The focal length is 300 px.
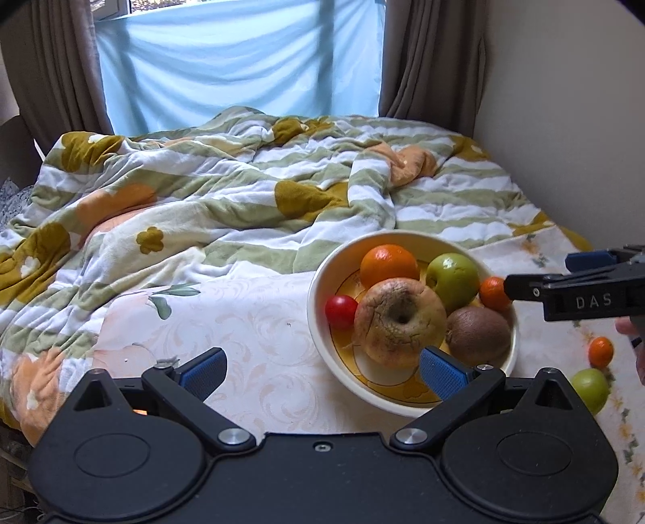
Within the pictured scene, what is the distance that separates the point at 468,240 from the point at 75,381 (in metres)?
0.80

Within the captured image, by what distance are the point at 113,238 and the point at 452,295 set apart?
0.66 meters

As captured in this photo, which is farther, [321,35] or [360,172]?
[321,35]

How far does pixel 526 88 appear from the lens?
0.72 meters

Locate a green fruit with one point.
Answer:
(591,389)

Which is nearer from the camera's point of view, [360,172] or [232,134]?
[360,172]

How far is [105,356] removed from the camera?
0.23m

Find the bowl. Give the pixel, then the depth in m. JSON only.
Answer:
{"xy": [403, 236], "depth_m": 0.305}

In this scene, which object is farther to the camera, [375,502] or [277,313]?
[277,313]

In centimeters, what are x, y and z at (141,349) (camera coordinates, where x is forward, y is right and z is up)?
(24.6, -17.3, -6.5)

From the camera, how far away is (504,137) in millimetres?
929

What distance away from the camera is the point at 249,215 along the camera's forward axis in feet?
2.05

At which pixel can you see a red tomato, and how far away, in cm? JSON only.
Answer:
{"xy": [342, 311], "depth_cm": 24.6}

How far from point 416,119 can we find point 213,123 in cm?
87.2

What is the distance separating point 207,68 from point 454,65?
1069mm

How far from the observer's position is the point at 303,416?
0.22m

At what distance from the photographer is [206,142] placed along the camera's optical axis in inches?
31.90

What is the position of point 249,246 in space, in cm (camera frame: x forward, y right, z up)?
(59.4, -14.8, 7.1)

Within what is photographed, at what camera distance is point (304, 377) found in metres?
0.24

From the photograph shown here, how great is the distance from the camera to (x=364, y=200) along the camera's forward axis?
1.940 feet
